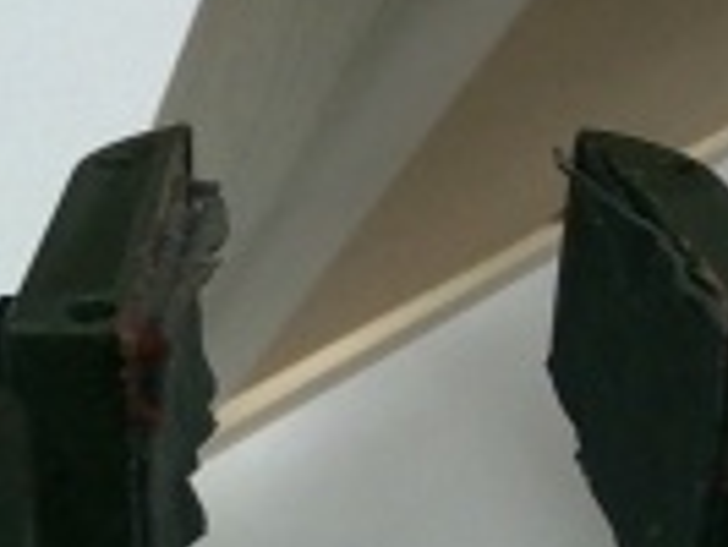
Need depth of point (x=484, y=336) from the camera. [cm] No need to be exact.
The depth is 28cm.
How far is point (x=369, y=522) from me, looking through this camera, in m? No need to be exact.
Roughly 0.25m from the viewpoint.
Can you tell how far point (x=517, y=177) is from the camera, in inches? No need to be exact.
I'd say 9in.
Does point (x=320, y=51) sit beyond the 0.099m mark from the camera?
Yes
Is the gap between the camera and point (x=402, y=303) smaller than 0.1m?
No
